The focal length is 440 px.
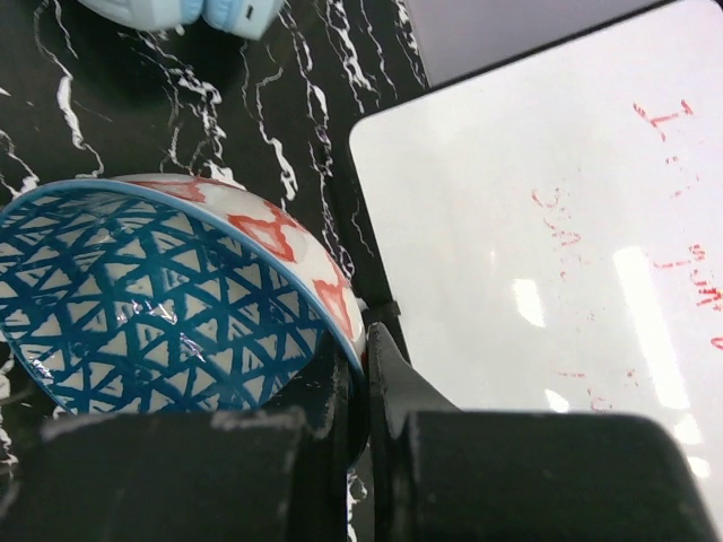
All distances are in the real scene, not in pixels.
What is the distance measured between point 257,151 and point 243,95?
4.8 cm

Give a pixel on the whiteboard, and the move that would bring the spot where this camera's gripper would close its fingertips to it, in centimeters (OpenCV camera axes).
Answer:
[542, 226], offset (14.1, -5.8, 19.9)

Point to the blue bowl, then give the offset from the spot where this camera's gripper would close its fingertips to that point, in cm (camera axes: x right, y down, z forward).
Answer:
(171,306), offset (-7.2, -0.8, 1.7)

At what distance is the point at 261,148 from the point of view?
359 millimetres

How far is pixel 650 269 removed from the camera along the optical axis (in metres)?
0.33

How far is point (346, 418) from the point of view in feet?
0.24

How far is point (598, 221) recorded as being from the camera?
1.110 ft

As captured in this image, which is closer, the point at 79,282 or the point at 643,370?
the point at 79,282

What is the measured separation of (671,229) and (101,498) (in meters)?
0.39

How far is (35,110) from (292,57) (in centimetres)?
20.5

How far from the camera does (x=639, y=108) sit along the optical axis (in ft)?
1.07

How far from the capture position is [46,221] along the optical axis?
12.6 cm

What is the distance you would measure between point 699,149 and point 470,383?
244mm

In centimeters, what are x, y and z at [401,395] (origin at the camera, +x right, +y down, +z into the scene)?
(0.7, 2.3, 8.5)

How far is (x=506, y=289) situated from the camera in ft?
1.17

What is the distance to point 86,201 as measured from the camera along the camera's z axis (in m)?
0.12

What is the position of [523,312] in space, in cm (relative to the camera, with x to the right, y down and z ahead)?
(12.6, 2.9, 35.4)

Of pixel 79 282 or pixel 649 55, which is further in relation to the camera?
pixel 649 55
